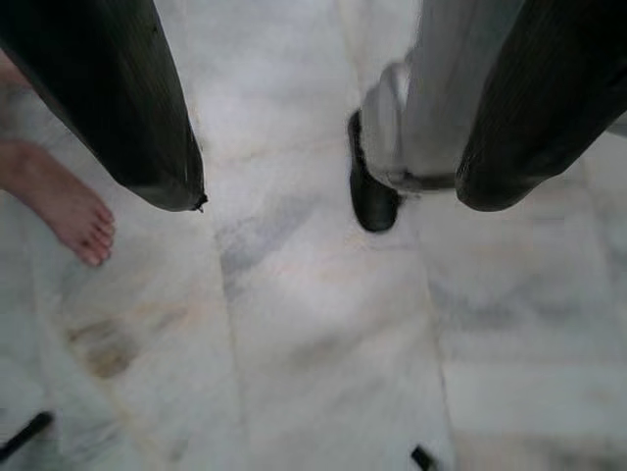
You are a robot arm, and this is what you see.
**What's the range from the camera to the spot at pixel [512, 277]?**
24.2 in

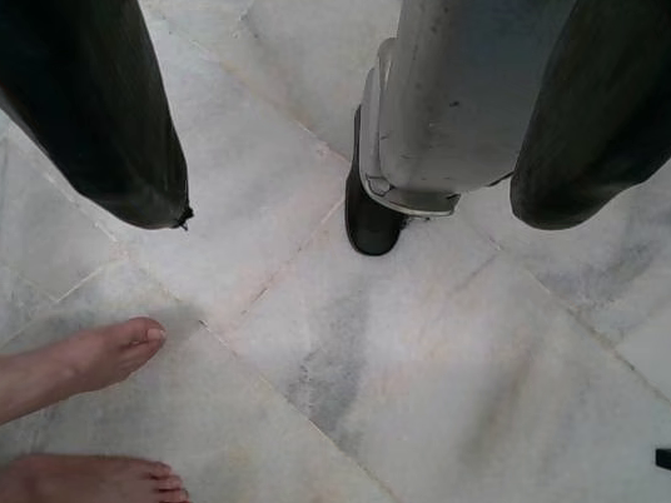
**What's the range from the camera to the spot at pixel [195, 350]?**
24.3 in

